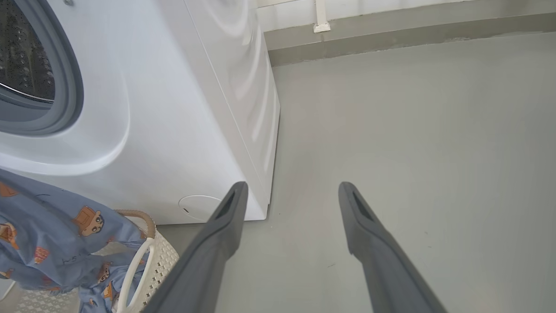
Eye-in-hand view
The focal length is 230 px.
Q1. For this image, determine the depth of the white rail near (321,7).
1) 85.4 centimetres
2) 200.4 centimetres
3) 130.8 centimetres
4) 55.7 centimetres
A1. 1

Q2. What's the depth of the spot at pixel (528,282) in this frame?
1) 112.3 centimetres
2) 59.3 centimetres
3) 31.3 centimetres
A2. 3

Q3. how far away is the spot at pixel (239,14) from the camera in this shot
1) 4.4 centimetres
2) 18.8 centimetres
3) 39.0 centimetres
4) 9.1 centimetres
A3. 3

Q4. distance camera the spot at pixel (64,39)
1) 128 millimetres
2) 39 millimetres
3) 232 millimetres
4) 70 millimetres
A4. 3

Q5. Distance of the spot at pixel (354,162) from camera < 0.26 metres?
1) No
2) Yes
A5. 1

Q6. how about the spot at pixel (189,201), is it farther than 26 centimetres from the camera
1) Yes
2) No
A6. 1

